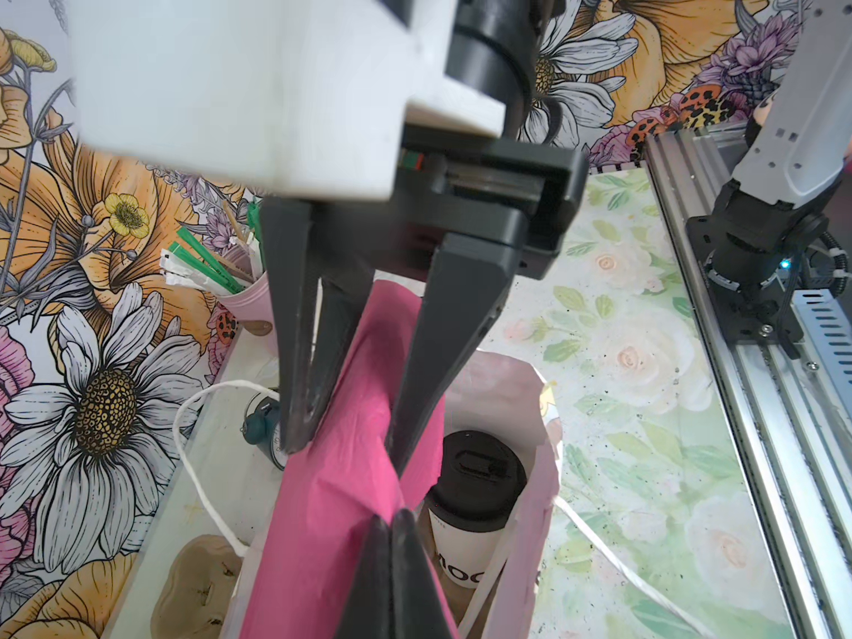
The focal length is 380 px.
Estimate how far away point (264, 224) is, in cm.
11.7
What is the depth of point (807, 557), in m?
0.336
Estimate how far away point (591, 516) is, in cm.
39.7
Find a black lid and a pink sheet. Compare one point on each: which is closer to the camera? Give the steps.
Black lid: at (479, 486), depth ~ 29.9 cm
Pink sheet: at (341, 484), depth ~ 10.0 cm
Comparison: 10.0 < 29.9
Closer to the camera: pink sheet
